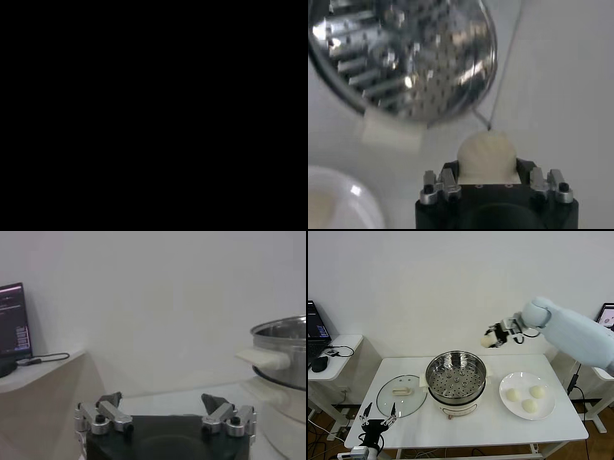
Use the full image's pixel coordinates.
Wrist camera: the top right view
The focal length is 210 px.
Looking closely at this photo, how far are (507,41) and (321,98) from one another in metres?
0.587

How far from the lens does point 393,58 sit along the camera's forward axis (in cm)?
35.9

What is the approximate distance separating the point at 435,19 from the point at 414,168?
0.337 m

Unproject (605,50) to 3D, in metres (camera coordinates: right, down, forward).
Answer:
(0.339, -0.150, 0.452)

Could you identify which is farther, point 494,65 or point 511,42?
point 511,42

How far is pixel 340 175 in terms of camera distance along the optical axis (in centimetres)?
40.5

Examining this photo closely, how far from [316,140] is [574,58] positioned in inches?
24.11

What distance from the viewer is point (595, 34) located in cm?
49.3

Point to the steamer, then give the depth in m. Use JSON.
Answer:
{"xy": [398, 56], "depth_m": 0.364}

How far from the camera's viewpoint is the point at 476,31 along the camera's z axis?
16.57 inches

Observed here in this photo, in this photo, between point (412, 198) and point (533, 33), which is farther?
point (533, 33)

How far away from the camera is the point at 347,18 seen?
0.327 metres

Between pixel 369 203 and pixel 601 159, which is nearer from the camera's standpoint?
pixel 601 159

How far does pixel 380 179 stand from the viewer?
460mm

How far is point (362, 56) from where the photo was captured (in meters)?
0.332

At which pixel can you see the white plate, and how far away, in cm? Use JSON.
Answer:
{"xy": [353, 193], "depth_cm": 41.9}

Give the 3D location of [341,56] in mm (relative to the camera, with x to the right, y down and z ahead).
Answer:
(-174, -84, 316)

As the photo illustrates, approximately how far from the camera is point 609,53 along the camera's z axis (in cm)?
44.1

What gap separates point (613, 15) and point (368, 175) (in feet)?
2.241
